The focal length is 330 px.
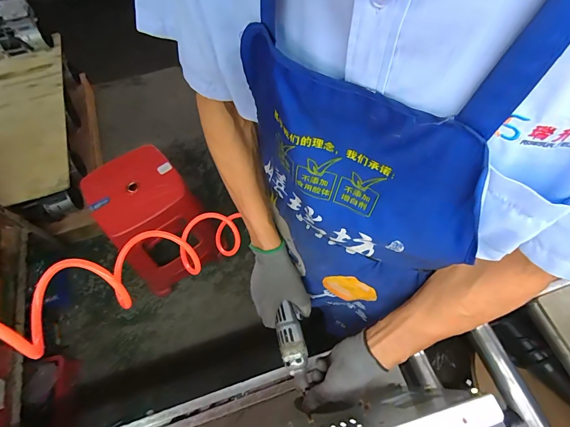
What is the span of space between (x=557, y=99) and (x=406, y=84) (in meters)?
0.078

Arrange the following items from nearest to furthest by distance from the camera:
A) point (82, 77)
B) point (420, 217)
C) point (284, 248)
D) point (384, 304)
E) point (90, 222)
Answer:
point (420, 217) → point (384, 304) → point (284, 248) → point (90, 222) → point (82, 77)

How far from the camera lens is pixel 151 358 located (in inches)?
51.92

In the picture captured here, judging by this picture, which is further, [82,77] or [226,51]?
[82,77]

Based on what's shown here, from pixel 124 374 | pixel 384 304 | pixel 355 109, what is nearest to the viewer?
pixel 355 109

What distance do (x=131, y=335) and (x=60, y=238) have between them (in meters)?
0.533

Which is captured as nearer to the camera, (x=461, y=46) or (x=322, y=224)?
(x=461, y=46)

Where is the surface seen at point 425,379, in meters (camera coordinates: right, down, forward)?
(0.270, 0.318, 0.627)

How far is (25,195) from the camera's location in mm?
1225

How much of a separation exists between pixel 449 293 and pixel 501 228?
0.536 feet

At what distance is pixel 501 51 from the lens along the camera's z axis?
16.2cm

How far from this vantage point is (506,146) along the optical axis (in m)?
0.207

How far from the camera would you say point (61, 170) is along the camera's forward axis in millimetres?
1318

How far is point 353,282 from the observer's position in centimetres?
47.2

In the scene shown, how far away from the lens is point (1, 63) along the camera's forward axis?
164.1 cm

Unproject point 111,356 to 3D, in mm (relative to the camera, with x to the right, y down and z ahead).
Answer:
(-683, 562, 1284)

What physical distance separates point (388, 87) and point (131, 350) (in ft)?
4.739

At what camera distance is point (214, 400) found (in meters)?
0.602

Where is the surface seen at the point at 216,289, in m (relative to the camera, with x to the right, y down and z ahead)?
(-0.299, 0.329, 1.414)

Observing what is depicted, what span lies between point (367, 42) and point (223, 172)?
1.059 ft

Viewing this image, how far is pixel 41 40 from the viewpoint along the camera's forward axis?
5.478 feet

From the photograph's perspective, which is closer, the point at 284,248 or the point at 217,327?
the point at 284,248

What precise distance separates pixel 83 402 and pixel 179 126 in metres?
1.392
